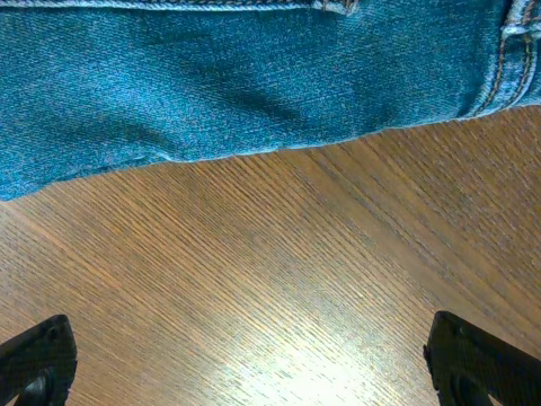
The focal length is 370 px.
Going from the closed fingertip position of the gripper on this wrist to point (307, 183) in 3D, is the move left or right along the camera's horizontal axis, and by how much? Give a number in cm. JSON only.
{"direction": "right", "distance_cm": 2.1}

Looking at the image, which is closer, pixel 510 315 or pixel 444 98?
pixel 444 98

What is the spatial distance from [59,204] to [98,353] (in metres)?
0.083

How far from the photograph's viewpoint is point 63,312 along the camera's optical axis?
0.581 feet

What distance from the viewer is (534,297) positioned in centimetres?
18.2

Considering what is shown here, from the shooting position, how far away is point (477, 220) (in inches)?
6.59

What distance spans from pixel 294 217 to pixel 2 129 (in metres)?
0.114

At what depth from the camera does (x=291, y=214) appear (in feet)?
0.537

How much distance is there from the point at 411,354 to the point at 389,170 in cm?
10.0

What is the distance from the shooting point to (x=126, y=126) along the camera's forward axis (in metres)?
0.117

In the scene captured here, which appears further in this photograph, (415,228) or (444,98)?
(415,228)

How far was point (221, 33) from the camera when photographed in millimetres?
109

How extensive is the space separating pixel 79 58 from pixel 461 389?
0.135 metres

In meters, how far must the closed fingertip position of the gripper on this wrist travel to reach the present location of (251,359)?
0.105

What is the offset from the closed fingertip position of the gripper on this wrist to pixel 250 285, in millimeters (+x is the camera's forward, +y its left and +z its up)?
(80, 5, -6)

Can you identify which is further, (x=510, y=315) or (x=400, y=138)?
(x=510, y=315)

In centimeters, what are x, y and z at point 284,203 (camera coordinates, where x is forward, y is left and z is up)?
(16.2, -0.6, 0.0)

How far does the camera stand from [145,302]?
0.176 m

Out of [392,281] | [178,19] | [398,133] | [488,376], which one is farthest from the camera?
[392,281]

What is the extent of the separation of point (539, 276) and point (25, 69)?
228 millimetres

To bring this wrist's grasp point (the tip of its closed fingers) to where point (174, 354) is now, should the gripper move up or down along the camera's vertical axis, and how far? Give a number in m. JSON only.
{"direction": "down", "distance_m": 0.045}

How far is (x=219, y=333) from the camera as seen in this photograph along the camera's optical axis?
0.183 m

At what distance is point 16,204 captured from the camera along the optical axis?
0.158 m

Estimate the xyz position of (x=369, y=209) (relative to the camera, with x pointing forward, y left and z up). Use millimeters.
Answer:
(164, -43, -3)

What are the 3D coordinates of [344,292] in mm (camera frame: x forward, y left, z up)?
(177, -35, -43)

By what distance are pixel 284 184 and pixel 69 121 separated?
3.36 inches

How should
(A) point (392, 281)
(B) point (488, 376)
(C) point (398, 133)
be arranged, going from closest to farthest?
(B) point (488, 376), (C) point (398, 133), (A) point (392, 281)
